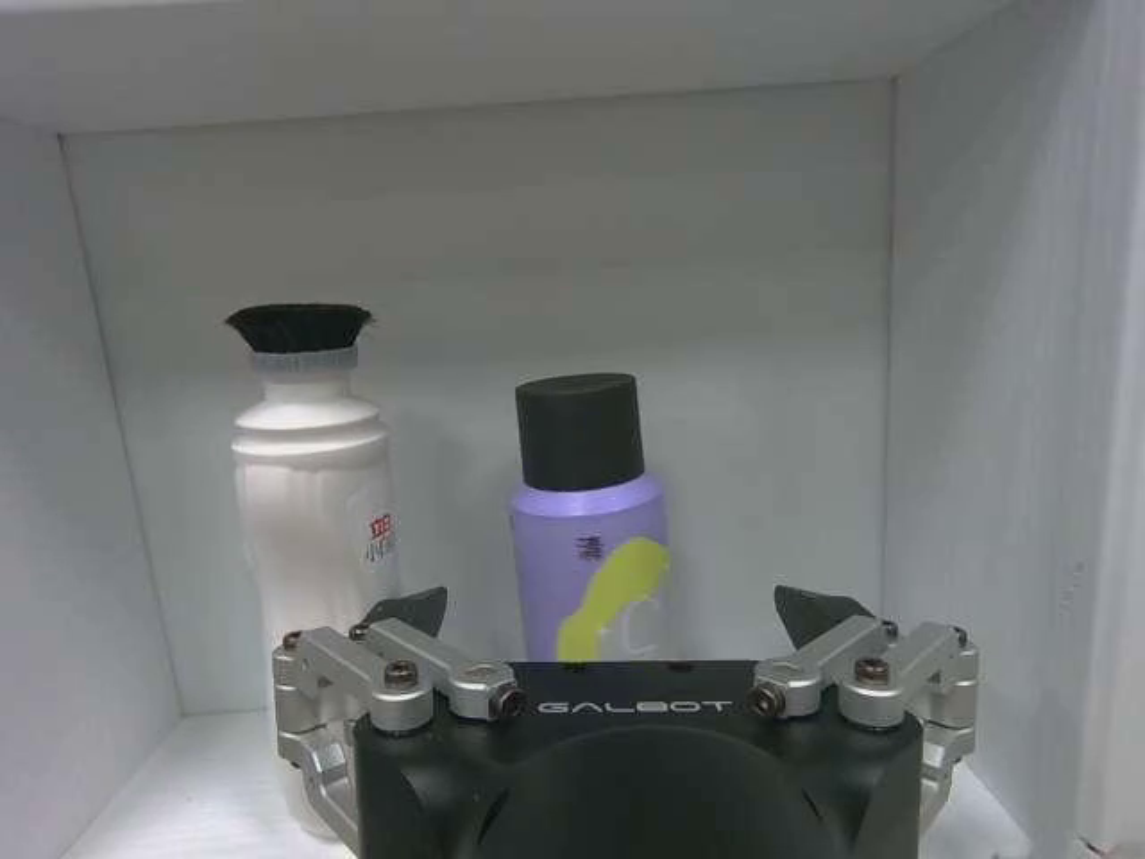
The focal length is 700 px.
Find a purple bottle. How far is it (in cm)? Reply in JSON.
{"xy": [591, 523], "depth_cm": 18.2}
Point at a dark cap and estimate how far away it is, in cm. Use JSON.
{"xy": [578, 421], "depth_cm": 18.3}
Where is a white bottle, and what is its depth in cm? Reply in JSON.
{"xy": [312, 446], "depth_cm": 17.3}
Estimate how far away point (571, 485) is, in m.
0.184
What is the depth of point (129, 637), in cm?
23.0
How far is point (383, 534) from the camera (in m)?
0.191
